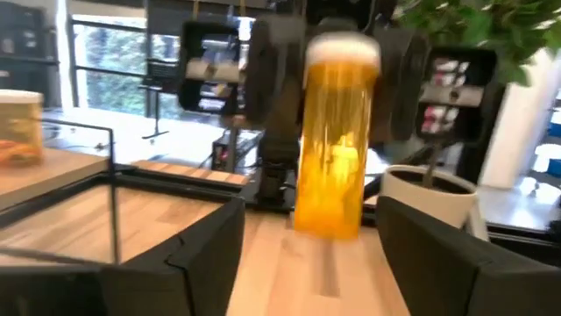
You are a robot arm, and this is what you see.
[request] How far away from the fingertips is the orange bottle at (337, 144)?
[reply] I'd put it at 31 mm.
